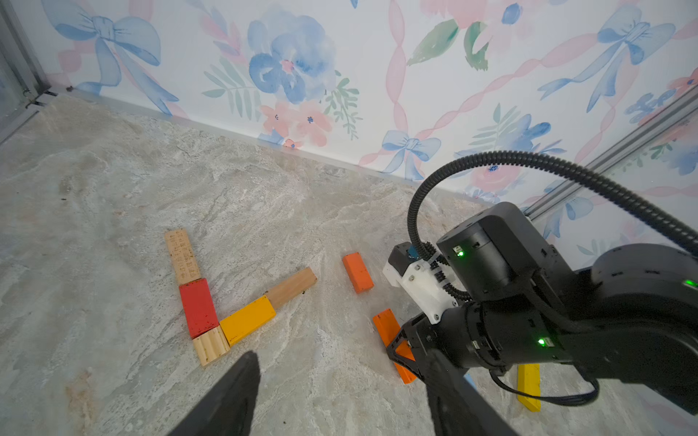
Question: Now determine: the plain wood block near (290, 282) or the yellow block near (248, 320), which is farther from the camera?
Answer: The plain wood block.

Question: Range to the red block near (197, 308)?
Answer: About 28.5 cm.

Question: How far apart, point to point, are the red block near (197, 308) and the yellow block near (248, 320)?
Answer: About 5.8 cm.

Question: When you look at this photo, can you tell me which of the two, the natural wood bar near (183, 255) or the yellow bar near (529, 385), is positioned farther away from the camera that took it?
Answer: The yellow bar.

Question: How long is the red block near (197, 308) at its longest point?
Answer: About 5.9 cm.

